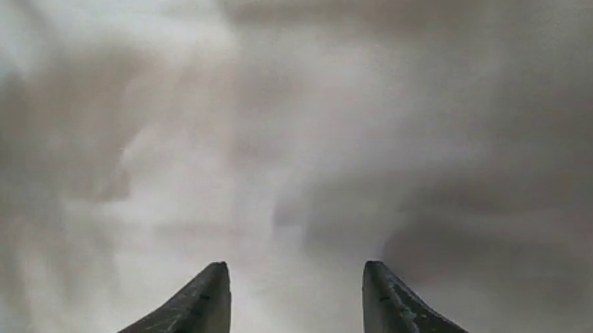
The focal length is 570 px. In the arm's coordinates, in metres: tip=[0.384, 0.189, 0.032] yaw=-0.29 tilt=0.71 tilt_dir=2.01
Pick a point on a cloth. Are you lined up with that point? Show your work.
Cloth: pixel (293, 76)
Spot straight below the gripper: (322, 251)
Offset right in the image ~ -0.007 m
Offset up in the image ~ 0.049 m
Image right, in the arm's axes = (cos(yaw), sin(yaw)) = (cos(-0.29), sin(-0.29)) = (0.958, -0.286)
Image up, in the arm's axes = (-sin(yaw), cos(yaw)) = (0.286, 0.958)
Move = offset right * image right + offset up * image up = -0.007 * (0.958, -0.286) + 0.049 * (0.286, 0.958) = (0.007, 0.049) m
Goal = tip + move = (0.384, 0.189) + (0.007, 0.049) = (0.391, 0.238) m
Length of the move = sqrt(0.007**2 + 0.049**2) = 0.049 m
Lined up (within 0.02 m)? 0.049 >= 0.02, so no
